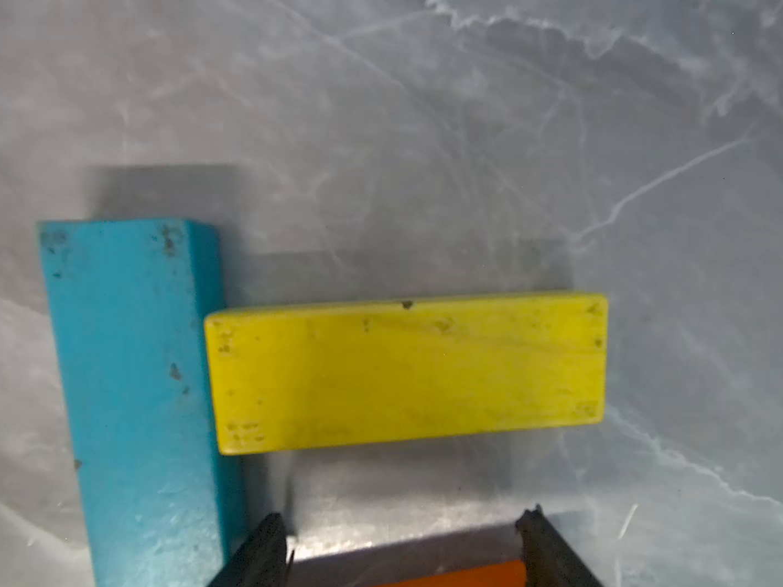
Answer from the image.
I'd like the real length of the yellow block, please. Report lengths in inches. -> 3.5
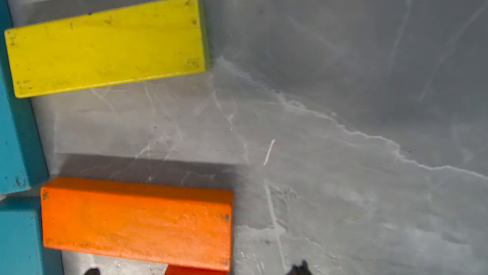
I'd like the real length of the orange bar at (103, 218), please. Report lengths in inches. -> 3.6
